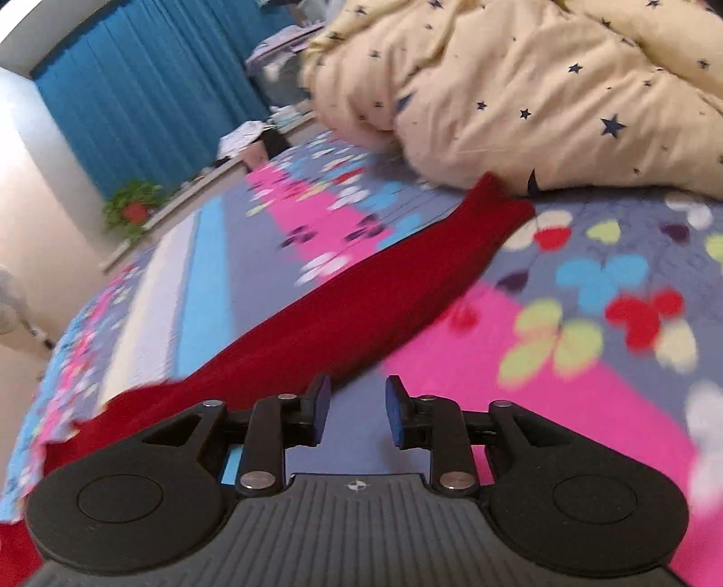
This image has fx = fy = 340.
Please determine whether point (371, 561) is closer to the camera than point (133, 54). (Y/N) Y
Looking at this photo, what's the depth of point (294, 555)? Estimated at 4 centimeters.
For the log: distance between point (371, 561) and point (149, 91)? ~265 centimeters
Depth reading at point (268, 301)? Depth: 41 centimeters.
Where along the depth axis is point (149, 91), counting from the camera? Roughly 168 centimeters from the viewpoint.
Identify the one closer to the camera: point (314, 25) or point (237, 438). Going with point (237, 438).
